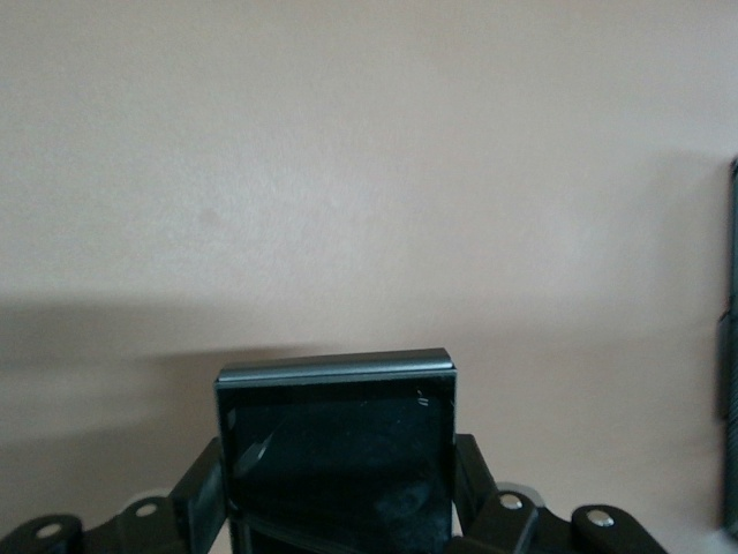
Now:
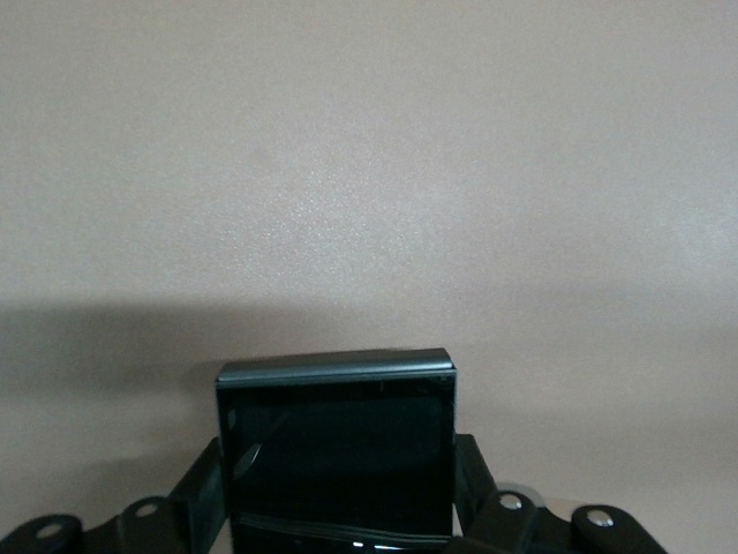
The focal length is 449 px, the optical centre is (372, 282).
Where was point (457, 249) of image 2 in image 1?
[356, 294]
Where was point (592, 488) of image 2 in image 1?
hidden
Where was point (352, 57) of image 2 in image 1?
[286, 147]
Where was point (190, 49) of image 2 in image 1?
[159, 133]
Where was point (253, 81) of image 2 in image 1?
[207, 161]
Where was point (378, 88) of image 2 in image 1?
[304, 171]
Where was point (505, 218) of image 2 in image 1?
[394, 272]
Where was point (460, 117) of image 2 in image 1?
[365, 196]
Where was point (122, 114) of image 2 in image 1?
[101, 182]
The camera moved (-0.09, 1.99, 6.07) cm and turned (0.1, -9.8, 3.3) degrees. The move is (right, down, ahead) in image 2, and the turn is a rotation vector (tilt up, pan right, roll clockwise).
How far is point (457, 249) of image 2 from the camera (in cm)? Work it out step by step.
In image 1: (356, 294)
Lens distortion: small
Without the rotation = (356, 294) rotated by (-0.1, 9.8, -3.3) degrees = (434, 294)
Parallax in y = 294 - 249 = 45 px
Pixels from centre = 294 - 282 = 12 px
Depth = (focal length * move down - pixels from centre * move ahead) / parallax = (449 * 1.99 - 12 * 6.07) / 45 = (893.51 - 72.84) / 45 = 820.67 / 45 = 18.2 cm
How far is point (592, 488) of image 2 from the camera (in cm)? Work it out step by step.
In image 1: hidden, so can't triangulate
Depth by eye ≈ 20.0 cm
